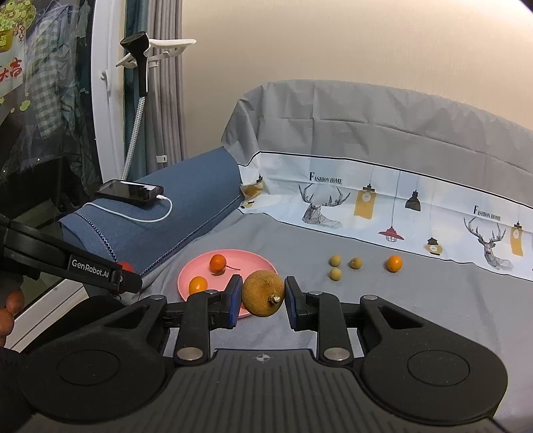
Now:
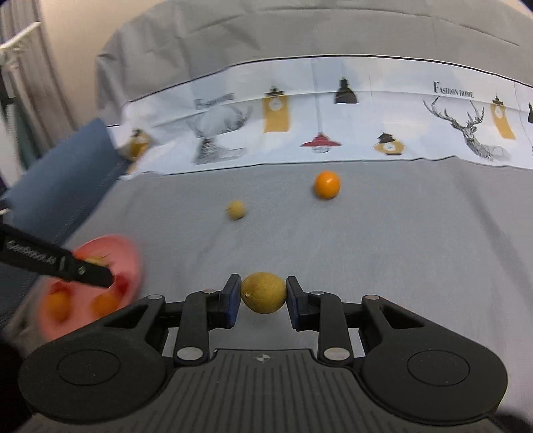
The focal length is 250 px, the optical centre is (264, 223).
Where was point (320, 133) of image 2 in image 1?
[391, 227]
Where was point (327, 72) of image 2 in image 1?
[406, 184]
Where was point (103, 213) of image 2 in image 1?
[229, 232]
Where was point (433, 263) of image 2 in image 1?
[444, 318]
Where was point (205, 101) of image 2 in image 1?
[316, 175]
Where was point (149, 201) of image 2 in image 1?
[270, 237]
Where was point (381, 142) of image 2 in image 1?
[429, 243]
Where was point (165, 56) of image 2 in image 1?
[297, 128]
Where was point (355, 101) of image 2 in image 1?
[419, 209]
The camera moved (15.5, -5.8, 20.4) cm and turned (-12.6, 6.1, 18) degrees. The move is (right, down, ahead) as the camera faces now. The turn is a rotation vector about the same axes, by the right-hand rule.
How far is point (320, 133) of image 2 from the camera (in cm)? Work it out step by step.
Match in image 1: (391, 227)
Lens distortion: too large to triangulate
Estimated depth ≈ 49.4 cm
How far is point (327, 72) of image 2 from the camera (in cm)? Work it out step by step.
Match in image 1: (406, 184)
Lens distortion: too large to triangulate
Estimated depth ≈ 48.2 cm
